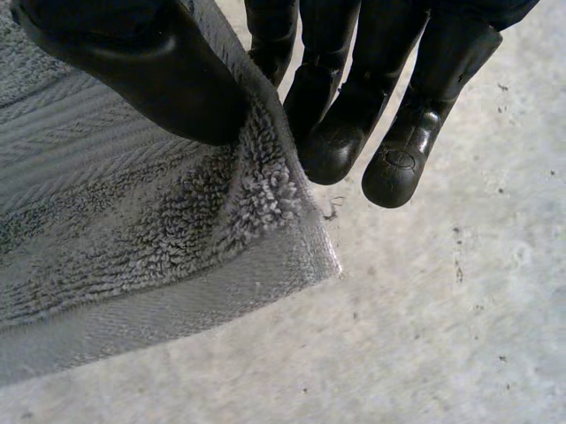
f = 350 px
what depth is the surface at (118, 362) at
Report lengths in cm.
49.9 centimetres
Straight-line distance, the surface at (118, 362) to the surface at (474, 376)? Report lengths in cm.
57.2 centimetres
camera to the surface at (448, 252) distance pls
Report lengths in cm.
57.1 centimetres
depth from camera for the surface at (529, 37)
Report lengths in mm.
568 millimetres
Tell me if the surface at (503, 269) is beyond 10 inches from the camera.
yes
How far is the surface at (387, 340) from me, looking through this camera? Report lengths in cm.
56.1 centimetres
